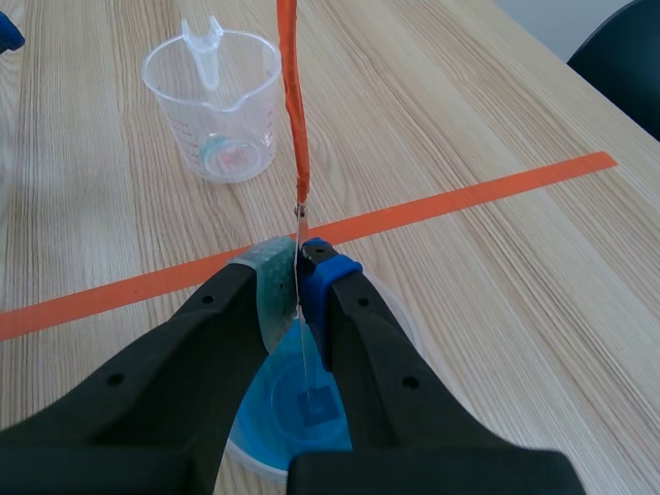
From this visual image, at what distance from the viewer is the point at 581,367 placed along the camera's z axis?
0.261m

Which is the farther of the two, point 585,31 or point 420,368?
point 585,31

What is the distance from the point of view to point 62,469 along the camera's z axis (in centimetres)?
4.6

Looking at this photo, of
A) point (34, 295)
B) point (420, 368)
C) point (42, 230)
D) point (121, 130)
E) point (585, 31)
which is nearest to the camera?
point (420, 368)

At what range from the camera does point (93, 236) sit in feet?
0.987

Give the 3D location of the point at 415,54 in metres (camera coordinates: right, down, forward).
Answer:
(0.089, -0.217, 0.454)

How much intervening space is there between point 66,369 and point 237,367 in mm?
214

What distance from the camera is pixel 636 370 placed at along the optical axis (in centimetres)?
26.1

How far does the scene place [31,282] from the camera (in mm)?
278

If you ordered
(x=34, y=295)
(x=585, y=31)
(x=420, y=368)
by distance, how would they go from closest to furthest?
(x=420, y=368)
(x=34, y=295)
(x=585, y=31)

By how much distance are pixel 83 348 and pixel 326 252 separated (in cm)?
22.1

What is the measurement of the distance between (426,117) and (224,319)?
0.356 meters

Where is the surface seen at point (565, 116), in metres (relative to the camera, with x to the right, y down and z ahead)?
(0.231, -0.131, 0.404)

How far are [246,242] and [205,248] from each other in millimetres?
30

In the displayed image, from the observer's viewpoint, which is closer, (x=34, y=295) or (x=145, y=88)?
(x=34, y=295)

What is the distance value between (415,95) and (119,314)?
33.4 cm

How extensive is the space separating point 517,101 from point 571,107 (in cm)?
5.6

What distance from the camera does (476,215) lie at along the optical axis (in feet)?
1.076

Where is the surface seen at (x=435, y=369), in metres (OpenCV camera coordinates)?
(0.063, 0.079, 0.255)

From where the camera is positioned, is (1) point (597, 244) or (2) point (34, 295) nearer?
(2) point (34, 295)

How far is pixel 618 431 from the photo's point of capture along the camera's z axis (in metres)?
0.240

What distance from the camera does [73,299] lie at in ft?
0.891

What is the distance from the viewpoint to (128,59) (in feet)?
1.385
